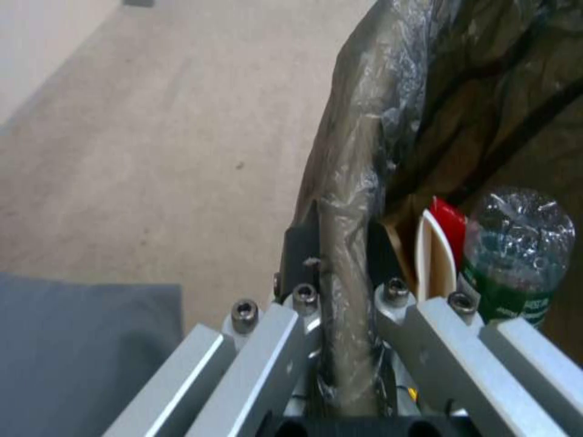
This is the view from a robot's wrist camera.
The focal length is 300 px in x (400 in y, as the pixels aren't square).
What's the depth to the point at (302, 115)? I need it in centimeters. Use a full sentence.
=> The point at (302, 115) is at a depth of 87.2 cm.
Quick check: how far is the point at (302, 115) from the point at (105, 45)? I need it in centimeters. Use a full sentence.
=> Going straight from the point at (302, 115) to the point at (105, 45) covers 79.4 cm.
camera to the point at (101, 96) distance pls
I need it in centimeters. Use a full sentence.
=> In this image, the depth of the point at (101, 96) is roughly 92.9 cm.
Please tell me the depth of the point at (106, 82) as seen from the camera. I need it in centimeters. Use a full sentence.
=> From the lens, the point at (106, 82) is about 96.9 cm away.
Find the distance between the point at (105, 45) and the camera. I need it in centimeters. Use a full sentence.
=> The distance from the camera to the point at (105, 45) is 109.2 cm.
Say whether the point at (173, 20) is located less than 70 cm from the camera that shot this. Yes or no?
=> No
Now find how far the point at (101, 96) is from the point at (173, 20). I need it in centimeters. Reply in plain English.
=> Straight-line distance, the point at (173, 20) to the point at (101, 96): 43.1 cm.
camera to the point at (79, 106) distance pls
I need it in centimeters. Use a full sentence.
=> The distance from the camera to the point at (79, 106) comes out to 90.4 cm.
